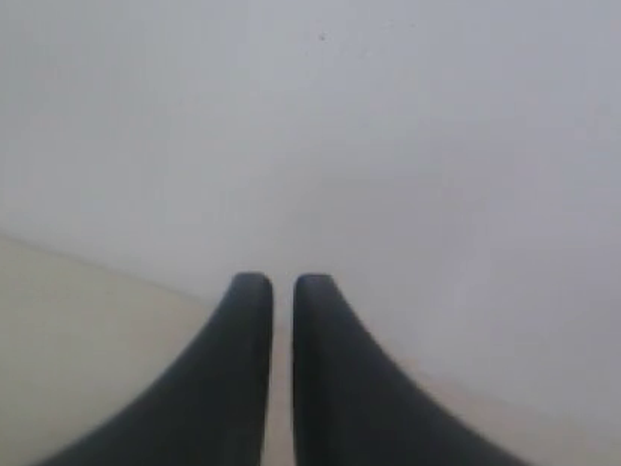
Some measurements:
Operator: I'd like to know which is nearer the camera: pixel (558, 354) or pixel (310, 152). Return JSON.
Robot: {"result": "pixel (310, 152)"}
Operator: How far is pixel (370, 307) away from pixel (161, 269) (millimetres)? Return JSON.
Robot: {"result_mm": 213}
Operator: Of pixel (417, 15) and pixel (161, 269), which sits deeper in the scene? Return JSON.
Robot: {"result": "pixel (161, 269)"}
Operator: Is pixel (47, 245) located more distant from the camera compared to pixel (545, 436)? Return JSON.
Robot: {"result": false}
